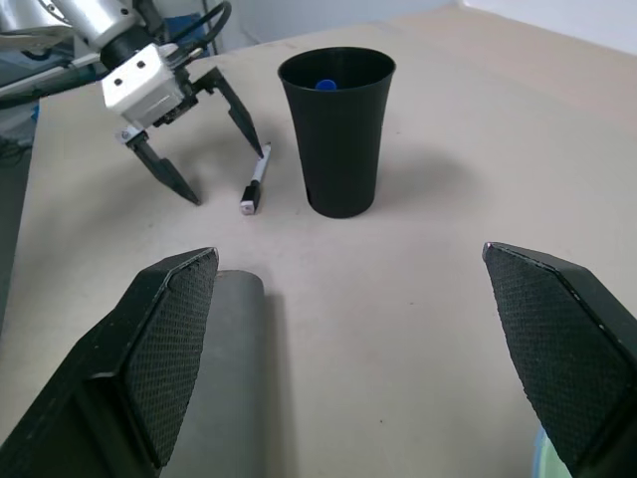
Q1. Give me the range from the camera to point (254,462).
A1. Estimated at 186 mm.

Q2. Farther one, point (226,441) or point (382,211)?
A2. The farther one is point (382,211).

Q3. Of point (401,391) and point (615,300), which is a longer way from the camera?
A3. Point (401,391) is farther.

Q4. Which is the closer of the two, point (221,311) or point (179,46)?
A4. That would be point (221,311).

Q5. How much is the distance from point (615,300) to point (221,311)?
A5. The distance is about 211 mm.

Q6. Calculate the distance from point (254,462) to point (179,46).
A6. The distance is about 283 mm.

